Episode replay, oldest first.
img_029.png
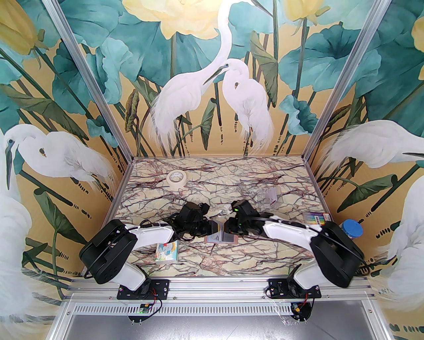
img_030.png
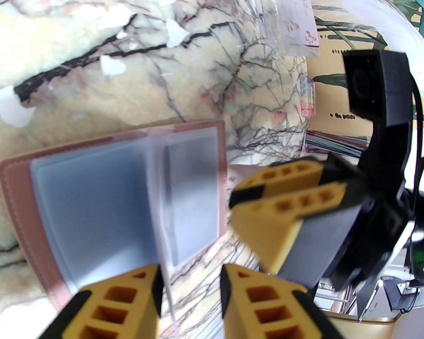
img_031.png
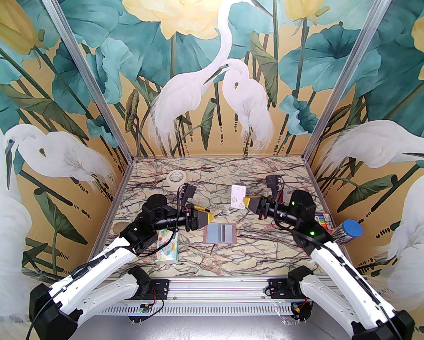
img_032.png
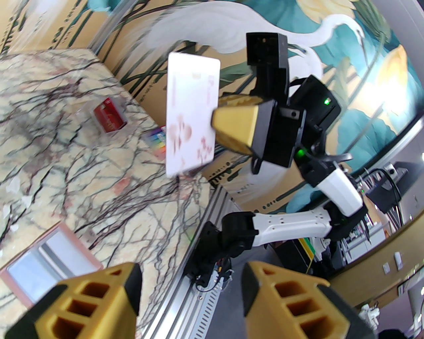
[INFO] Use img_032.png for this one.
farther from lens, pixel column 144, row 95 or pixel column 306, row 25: pixel column 144, row 95
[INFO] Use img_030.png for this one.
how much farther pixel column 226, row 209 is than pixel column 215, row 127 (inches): 1
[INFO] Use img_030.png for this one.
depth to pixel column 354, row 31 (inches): 15
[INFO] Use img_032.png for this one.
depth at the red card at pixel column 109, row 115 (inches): 19
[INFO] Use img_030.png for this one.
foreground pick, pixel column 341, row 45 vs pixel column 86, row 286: pixel column 86, row 286
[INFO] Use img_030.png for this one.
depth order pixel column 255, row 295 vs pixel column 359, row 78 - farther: pixel column 359, row 78
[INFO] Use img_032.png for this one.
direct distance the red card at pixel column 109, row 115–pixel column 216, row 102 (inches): 15
